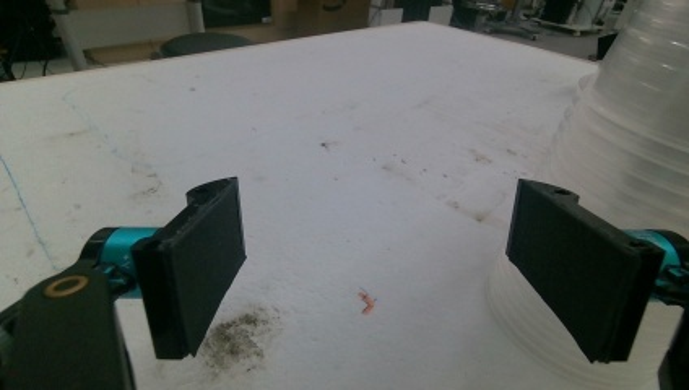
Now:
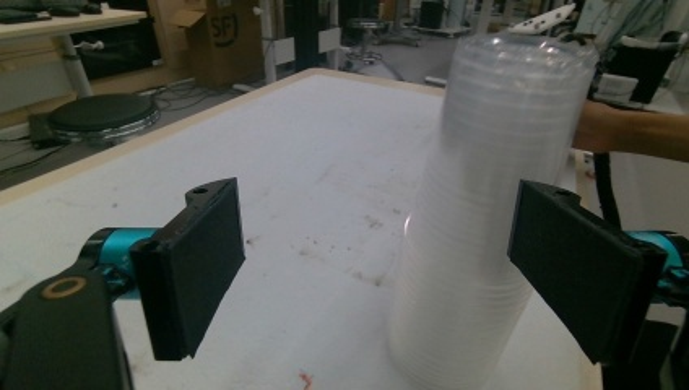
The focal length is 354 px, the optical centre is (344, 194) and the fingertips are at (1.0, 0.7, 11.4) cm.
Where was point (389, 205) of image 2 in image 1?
[501, 144]
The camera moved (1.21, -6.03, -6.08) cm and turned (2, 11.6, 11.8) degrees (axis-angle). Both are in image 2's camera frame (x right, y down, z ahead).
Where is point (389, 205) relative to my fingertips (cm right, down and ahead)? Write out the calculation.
Match in image 1: (501, 144)
Lens distortion: small
Corrected for the turn = (501, 144) rotated by (-2, -11.6, -11.8) degrees = (410, 137)
Disparity in y = 137 - 205 = -68 px
Pixels from centre = 137 - 194 = -57 px
Depth = (focal length * move down - pixels from centre * move ahead) / disparity = (354 * (-6.03) - (-57) * (-6.08)) / (-68) = (-2134.62 - 346.56) / (-68) = -2481.18 / (-68) = 36.5 cm
Right of the camera = (x - centre x) * depth / focal length = (389 - 344) * 36.5 / 354 = 4.6 cm
Down from the camera = (y - centre y) * depth / focal length = (205 - 194) * 36.5 / 354 = 1.1 cm
From the fingertips = (right, down, depth) - fingertips = (4.6, 1.1, 36.5) - (1.0, 0.7, 11.4) = (3.6, 0.4, 25.1) cm
If I closed now, would that point be between the fingertips? no
